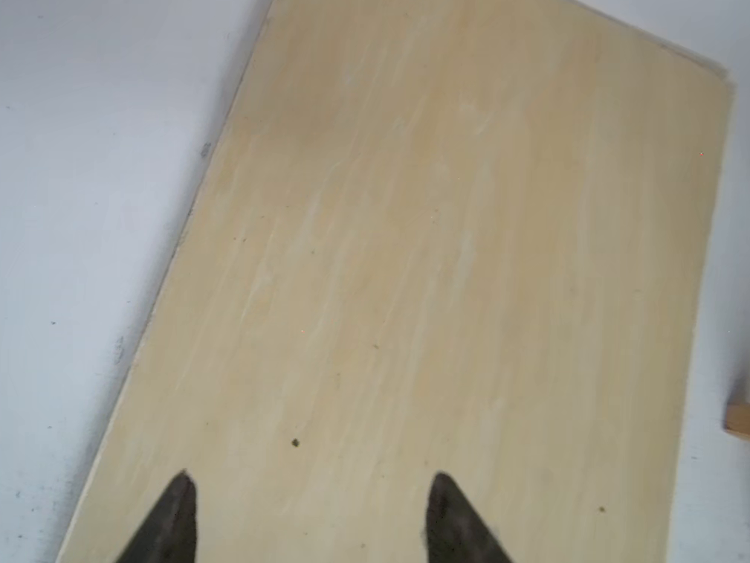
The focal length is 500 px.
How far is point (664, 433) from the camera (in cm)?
29.1
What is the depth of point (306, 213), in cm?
27.3
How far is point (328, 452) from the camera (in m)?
0.253
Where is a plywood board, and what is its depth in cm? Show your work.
Pixel: (427, 303)
Edges: (168, 270), (674, 465)
Span in pixels = √((674 − 168)² + (465 − 270)²) = 542 px
Actual span ≈ 30.5 cm
Distance = focal length × actual span ÷ span in pixels = 500 × 30.5 ÷ 542 = 28.1 cm
